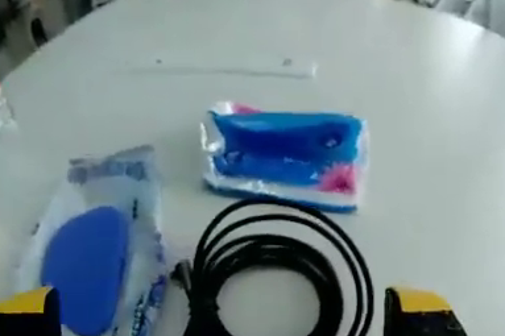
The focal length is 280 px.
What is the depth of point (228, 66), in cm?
37.1
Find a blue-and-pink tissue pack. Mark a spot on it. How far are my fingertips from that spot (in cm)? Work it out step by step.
Where the fingertips would meet: at (243, 285), depth ≈ 12.8 cm
Blue-and-pink tissue pack: at (301, 157), depth ≈ 22.9 cm
Ahead = object depth - fingertip depth = 22.9 - 12.8 = 10.1 cm
Right of the fingertips ≈ 5.7 cm
Down from the fingertips ≈ -6.7 cm
Total distance = √(ahead² + right² + down²) = √(10.1² + 5.7² + (-6.7)²) = 13.4 cm
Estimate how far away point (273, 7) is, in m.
0.55
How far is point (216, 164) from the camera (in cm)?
23.2
